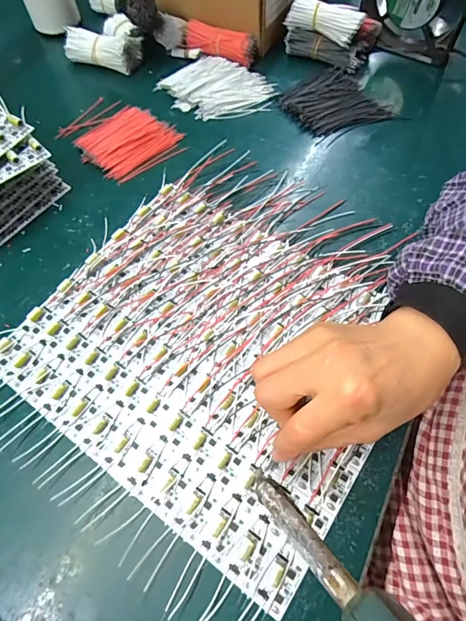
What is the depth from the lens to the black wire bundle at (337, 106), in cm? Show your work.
Opposite edges: (277, 100), (397, 117)
True size parallel to the image plane ~ 14.3 cm
Size in the image = sqrt((397 - 277)**2 + (117 - 100)**2) = 121 px
Focal length ~ 380 px
Distance from the camera = focal length * true size / size in the image = 380 * 14.3 / 121 = 44.9 cm
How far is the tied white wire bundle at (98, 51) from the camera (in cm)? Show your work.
Opposite edges: (64, 45), (142, 58)
True size parallel to the image plane ~ 10.2 cm
Size in the image = sqrt((142 - 64)**2 + (58 - 45)**2) = 79 px
Distance from the camera = focal length * true size / size in the image = 380 * 10.2 / 79 = 49.1 cm
